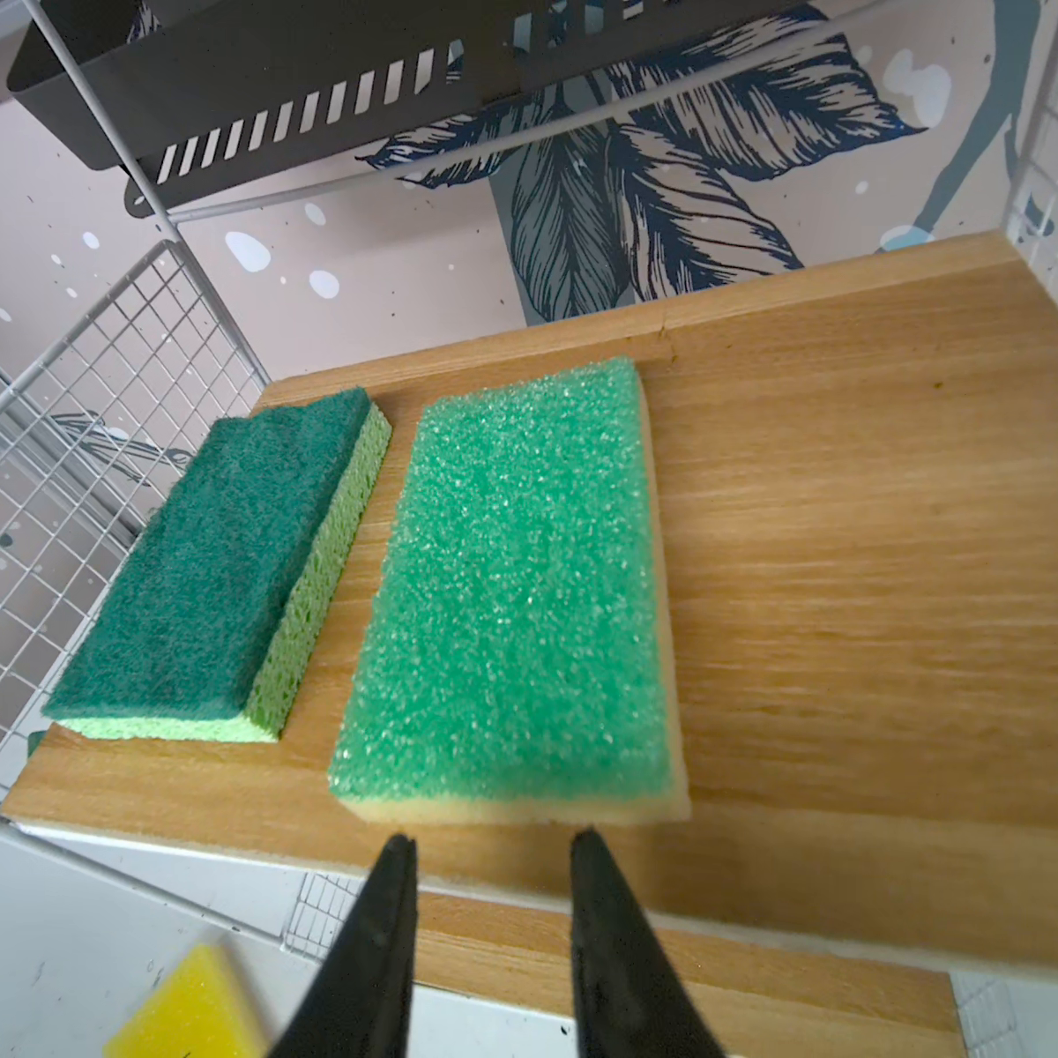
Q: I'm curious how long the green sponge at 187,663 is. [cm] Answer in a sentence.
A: In real life, the green sponge at 187,663 is about 11.7 cm long.
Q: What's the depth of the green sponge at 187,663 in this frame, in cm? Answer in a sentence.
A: In camera coordinates, the green sponge at 187,663 has a depth of 15.7 cm.
